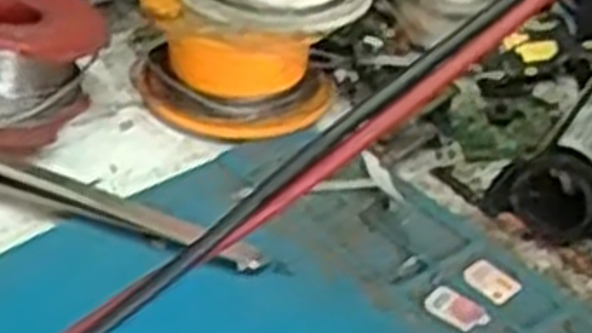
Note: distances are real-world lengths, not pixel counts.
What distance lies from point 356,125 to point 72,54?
109 mm

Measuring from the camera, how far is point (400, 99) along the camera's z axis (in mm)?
228

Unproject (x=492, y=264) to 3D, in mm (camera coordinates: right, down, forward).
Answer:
(47, 23, 293)

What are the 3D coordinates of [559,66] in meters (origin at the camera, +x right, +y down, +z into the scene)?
(0.077, -0.029, 0.361)

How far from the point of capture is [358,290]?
28.3 cm

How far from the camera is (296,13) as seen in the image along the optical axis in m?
0.319

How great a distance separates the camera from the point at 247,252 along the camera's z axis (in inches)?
11.31

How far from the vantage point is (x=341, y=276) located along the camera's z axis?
0.286m

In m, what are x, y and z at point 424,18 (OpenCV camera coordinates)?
(0.037, -0.043, 0.357)

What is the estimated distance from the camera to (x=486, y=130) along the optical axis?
33.9 cm

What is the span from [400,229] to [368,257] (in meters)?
0.014

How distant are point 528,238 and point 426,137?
4.3 centimetres

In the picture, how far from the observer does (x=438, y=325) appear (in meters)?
0.277

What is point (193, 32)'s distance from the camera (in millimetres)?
314

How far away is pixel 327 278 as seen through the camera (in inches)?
11.24

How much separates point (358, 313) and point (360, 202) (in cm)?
3.9

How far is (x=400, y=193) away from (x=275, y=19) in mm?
55
